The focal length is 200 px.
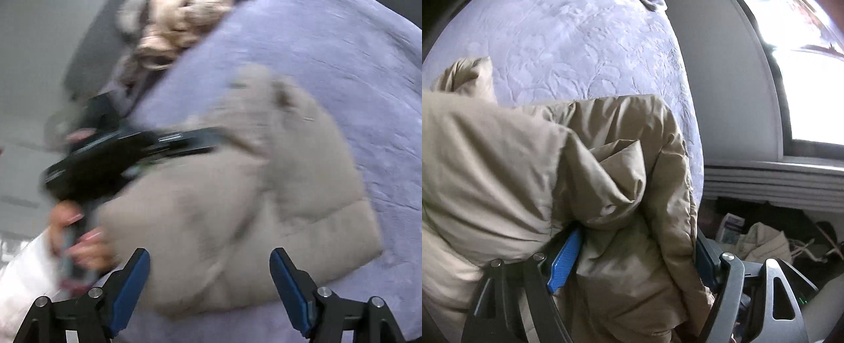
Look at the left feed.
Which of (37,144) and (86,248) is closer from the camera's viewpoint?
(86,248)

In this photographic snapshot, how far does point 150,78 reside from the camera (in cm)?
76.1

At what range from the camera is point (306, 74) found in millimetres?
265

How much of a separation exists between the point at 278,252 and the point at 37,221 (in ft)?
7.200

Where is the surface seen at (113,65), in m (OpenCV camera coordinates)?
(-0.854, -0.972, 1.489)

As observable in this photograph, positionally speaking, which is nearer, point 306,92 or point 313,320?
point 313,320

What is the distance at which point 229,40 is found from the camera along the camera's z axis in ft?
1.463

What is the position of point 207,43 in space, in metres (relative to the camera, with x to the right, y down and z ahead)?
(-0.010, -0.392, 0.533)

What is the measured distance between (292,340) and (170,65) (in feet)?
2.744

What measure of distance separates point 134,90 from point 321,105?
738 mm

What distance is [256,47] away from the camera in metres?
0.363

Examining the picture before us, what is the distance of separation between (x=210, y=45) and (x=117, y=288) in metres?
0.603

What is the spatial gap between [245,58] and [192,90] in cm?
17.2

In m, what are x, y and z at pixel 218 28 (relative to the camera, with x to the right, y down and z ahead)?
(0.023, -0.448, 0.521)

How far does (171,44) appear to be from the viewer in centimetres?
62.1

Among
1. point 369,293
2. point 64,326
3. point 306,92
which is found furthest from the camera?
point 306,92

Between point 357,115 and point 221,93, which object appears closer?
point 357,115

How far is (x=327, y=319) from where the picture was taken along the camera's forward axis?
5.0 centimetres

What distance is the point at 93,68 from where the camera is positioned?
56.97 inches

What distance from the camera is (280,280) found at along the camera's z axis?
87 millimetres

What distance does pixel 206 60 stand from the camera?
19.39 inches

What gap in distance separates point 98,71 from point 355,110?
1.940 m

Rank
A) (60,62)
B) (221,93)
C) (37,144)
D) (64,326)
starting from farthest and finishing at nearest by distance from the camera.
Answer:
(37,144) > (60,62) > (221,93) > (64,326)
